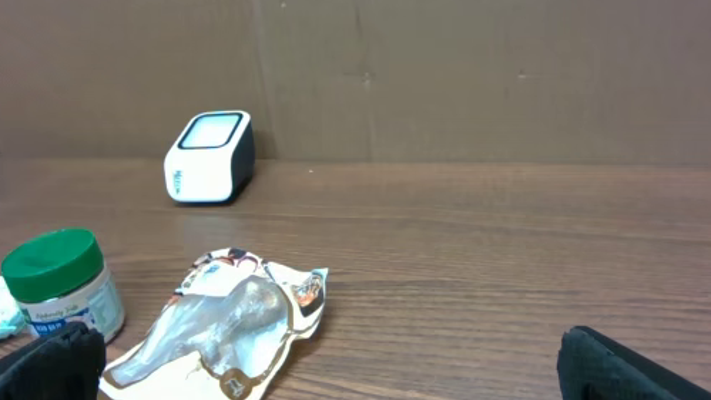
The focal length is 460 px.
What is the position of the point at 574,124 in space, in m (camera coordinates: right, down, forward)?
(0.262, -0.091, 0.556)

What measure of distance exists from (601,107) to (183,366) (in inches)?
20.13

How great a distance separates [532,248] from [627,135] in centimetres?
22.6

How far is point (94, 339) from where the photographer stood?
8.9cm

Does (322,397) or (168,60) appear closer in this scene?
(322,397)

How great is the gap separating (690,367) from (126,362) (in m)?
0.384

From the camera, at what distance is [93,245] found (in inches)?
13.84

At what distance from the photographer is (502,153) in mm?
596

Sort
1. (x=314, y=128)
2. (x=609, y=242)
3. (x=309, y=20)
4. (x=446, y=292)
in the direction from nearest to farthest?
(x=446, y=292) < (x=609, y=242) < (x=309, y=20) < (x=314, y=128)

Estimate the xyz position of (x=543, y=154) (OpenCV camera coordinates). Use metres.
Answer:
(0.235, -0.058, 0.583)

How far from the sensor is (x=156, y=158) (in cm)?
74.8

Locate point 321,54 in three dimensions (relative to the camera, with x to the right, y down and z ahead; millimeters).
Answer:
(-45, -191, 598)

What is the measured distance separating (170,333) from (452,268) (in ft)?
0.788

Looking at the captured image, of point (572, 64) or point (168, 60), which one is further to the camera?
point (168, 60)

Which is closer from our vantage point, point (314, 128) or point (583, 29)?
point (583, 29)

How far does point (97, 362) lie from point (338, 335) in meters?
0.283

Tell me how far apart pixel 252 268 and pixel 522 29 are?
0.396 meters

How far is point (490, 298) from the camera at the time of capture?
0.381 meters

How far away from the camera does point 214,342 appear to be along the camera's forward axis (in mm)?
323

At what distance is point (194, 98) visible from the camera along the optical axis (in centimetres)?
68.4

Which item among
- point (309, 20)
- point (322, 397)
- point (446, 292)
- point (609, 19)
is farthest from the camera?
point (309, 20)

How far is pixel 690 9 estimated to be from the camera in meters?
0.472

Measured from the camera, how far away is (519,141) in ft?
1.912
